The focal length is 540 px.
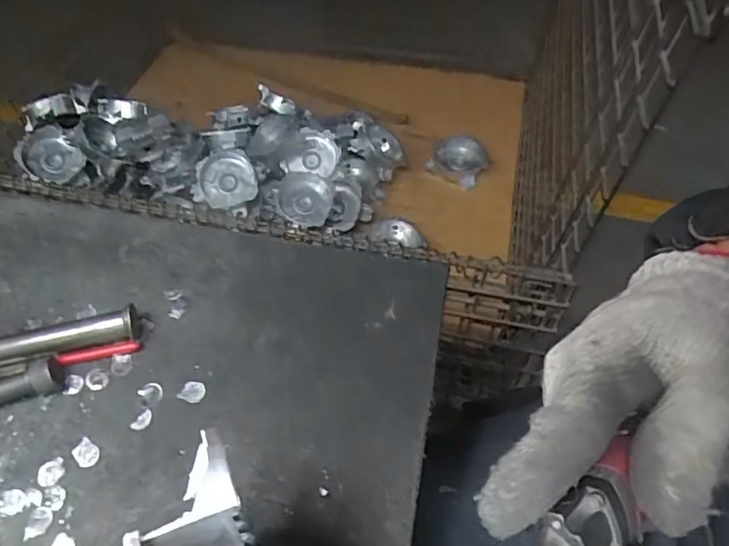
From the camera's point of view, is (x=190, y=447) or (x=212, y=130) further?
(x=212, y=130)

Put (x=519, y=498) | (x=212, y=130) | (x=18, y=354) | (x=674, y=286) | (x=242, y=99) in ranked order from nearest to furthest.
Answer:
(x=519, y=498), (x=674, y=286), (x=18, y=354), (x=212, y=130), (x=242, y=99)

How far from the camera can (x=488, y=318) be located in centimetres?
84.0

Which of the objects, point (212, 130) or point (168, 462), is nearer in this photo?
point (168, 462)

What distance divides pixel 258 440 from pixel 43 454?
138mm

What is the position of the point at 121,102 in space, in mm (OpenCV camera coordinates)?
(-582, -409, 1241)

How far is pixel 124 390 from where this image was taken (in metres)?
0.354

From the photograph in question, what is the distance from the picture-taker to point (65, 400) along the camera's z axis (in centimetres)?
34.8

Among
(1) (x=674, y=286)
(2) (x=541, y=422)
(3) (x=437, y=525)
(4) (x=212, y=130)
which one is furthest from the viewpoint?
(4) (x=212, y=130)

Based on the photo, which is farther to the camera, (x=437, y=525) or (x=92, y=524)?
(x=437, y=525)

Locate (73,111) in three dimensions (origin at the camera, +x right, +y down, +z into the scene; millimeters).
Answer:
(-698, -386, 1231)

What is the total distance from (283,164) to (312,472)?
104.0 cm

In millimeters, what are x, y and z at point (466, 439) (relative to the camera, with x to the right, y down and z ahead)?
(87, 144, 474)

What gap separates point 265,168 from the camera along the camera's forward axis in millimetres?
1265

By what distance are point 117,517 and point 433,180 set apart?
1153mm

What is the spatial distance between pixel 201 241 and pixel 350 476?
8.61 inches

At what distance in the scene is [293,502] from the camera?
31.6 centimetres

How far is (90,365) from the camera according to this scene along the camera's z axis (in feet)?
1.186

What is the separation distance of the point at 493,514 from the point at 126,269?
0.329 m

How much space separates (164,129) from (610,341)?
1.131 meters

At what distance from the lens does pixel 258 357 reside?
0.371m

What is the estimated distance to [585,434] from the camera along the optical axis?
0.217m

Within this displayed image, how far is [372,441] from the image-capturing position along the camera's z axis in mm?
340
